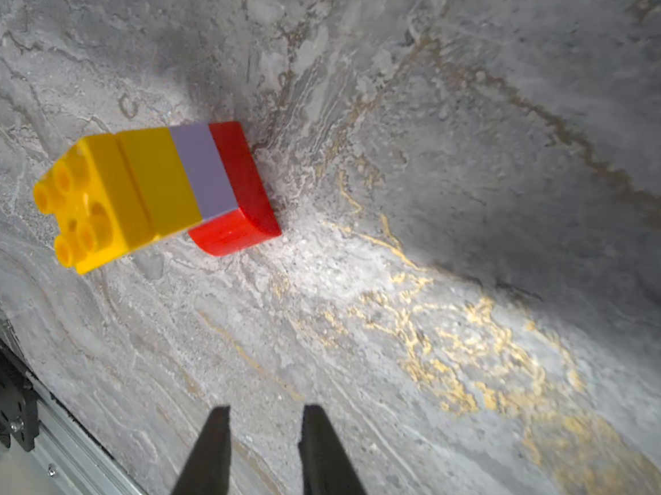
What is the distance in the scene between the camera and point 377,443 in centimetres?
16.5

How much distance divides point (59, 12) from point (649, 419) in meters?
0.283

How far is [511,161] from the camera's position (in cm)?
11.6

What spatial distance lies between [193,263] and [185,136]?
0.077m

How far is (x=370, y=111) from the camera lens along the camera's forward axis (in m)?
0.127

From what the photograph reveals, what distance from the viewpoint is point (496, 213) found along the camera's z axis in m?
0.122

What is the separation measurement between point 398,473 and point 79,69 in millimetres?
233

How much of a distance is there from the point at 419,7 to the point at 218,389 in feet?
0.597

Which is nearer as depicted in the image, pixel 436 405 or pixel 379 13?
pixel 379 13

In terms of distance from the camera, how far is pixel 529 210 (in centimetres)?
11.8

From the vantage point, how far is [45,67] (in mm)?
191

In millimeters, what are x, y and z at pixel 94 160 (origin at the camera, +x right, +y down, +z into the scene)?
(-63, -22, 92)

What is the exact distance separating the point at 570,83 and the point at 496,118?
0.058 feet

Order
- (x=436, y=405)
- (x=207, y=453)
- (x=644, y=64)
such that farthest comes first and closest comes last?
(x=436, y=405)
(x=644, y=64)
(x=207, y=453)

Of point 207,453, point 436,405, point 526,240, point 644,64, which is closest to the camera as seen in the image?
point 207,453

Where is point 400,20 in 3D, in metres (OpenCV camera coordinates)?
(0.020, -0.065, 0.116)

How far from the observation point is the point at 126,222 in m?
0.097

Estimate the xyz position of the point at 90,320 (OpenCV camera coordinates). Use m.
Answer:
(-0.163, 0.046, 0.241)

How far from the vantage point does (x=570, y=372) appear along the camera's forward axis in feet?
0.417

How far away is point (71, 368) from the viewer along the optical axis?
272 millimetres

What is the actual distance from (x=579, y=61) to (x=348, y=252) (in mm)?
83

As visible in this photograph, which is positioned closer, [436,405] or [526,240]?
[526,240]

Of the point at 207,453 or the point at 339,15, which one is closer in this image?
the point at 207,453
